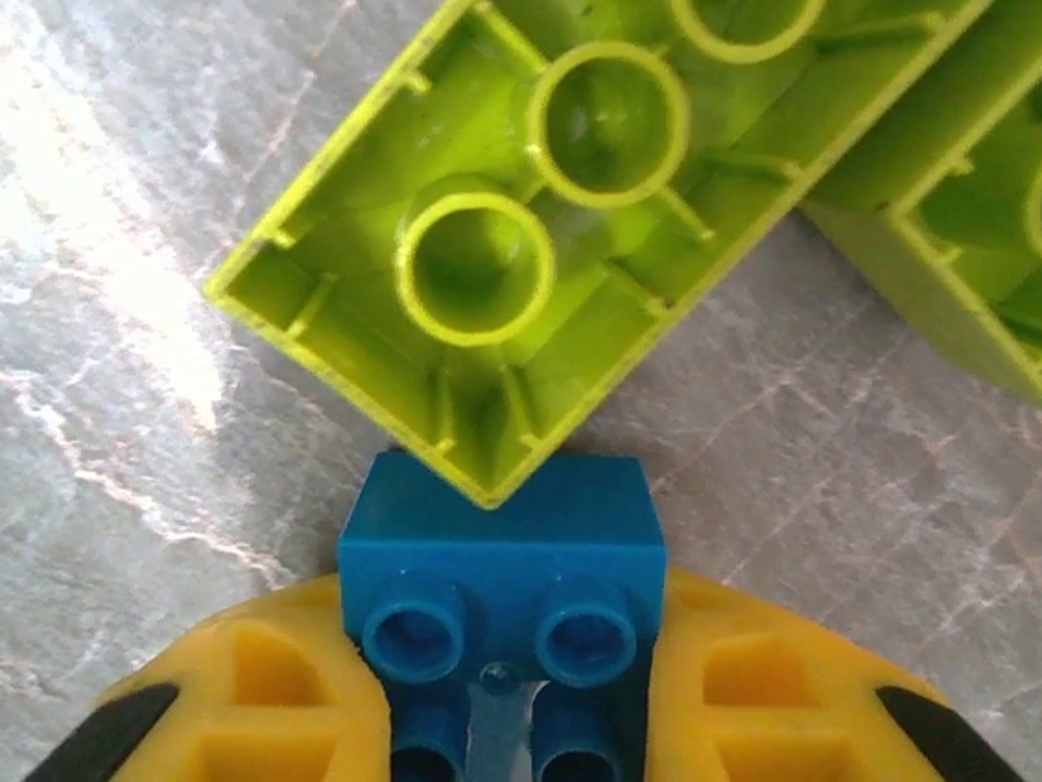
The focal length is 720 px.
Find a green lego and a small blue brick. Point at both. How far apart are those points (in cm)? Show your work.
Green lego: at (969, 205), depth ≈ 7.3 cm
Small blue brick: at (543, 587), depth ≈ 7.1 cm
Offset across the image ≈ 5.8 cm
Depth offset = 7.3 - 7.1 = 0.2 cm
Total distance = sqrt(offset across the image^2 + depth offset^2) = sqrt(5.8^2 + 0.2^2) = 5.8 cm
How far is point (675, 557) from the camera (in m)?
0.098
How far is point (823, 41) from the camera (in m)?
0.072
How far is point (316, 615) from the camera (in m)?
0.076
